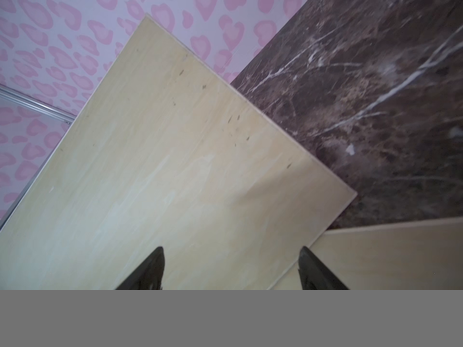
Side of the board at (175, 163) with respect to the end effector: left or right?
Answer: Left
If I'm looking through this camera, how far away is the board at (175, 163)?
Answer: 18.6 cm
